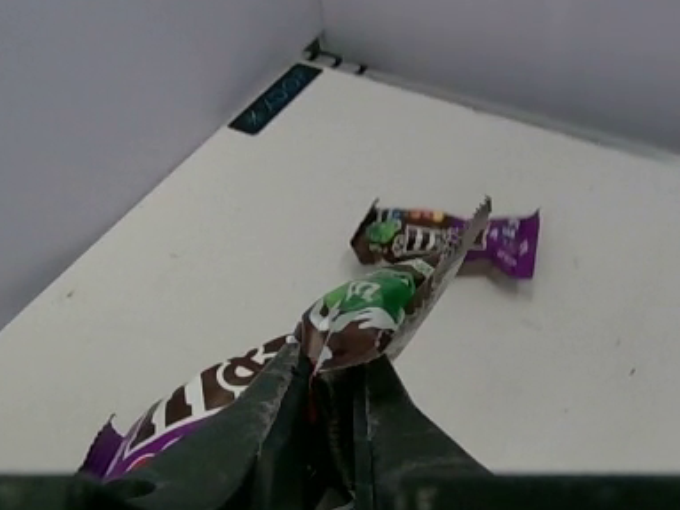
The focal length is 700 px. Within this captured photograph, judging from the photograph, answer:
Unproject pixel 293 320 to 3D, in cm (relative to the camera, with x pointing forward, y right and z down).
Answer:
(48.1, -3.2, 4.6)

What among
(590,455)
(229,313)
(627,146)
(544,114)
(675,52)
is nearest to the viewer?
(590,455)

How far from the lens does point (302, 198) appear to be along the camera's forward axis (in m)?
0.561

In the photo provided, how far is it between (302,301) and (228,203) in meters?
0.125

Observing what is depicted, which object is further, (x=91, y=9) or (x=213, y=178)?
(x=213, y=178)

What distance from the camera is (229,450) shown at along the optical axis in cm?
8.8

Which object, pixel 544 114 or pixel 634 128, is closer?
pixel 634 128

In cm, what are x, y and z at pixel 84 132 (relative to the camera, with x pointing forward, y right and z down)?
(52.4, -18.9, -9.0)

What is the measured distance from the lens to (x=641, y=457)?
383 millimetres

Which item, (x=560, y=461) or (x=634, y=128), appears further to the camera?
(x=634, y=128)

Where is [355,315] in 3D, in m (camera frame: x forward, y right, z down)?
(0.128, 0.003, 0.011)

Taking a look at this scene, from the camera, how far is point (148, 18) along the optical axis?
21.17 inches

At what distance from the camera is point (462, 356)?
44.4 centimetres

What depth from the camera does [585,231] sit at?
49.9cm

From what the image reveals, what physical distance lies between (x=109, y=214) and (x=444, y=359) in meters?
0.299

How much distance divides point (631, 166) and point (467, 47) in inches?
7.50

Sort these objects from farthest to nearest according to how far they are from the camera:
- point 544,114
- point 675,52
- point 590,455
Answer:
point 544,114 > point 675,52 > point 590,455

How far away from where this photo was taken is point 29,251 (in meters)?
0.517

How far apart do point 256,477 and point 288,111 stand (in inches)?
22.99

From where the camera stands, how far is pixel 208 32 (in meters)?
0.593

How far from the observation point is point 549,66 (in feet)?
1.973

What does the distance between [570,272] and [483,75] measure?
0.246 m

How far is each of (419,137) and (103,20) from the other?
0.853 ft
